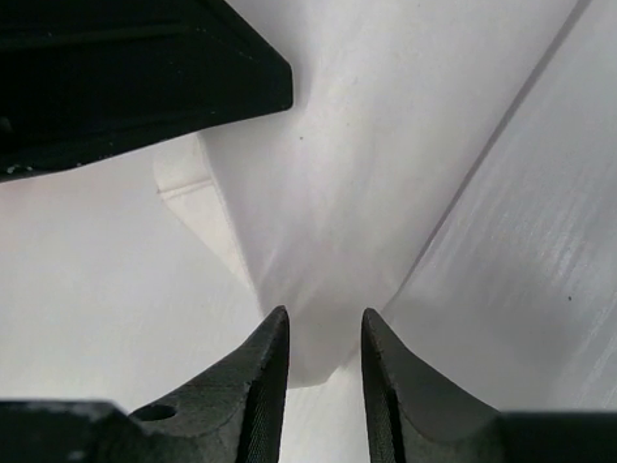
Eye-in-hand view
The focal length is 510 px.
1. Looking at this photo, what's the depth of the spot at column 462, row 269? In meters, please. Use a full sentence.
The camera's distance to the spot at column 462, row 269 comes out to 0.154 meters.
2. Which one is closer to the lens, the spot at column 247, row 412 or the spot at column 454, row 243, in this image? Use a full sentence.
Looking at the spot at column 247, row 412 and the spot at column 454, row 243, the camera sits closer to the spot at column 247, row 412.
3. The spot at column 555, row 86 vs the spot at column 295, row 296: is the first one nearer the camera?
Yes.
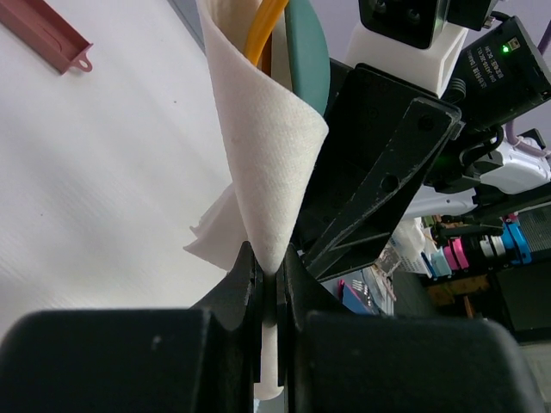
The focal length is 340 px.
4. Looking at this photo, what's the depth of the spot at column 271, row 144? In meters, please. Use a full sentence.
The camera's distance to the spot at column 271, row 144 comes out to 0.085 meters.
5. Which one is closer to the lens, the spot at column 366, row 46 or the spot at column 127, row 245, in this image? Use a full sentence.
Looking at the spot at column 366, row 46 and the spot at column 127, row 245, the camera sits closer to the spot at column 366, row 46.
6. The spot at column 17, row 277 vs the spot at column 495, row 217: is the first one nearer the camera?
Yes.
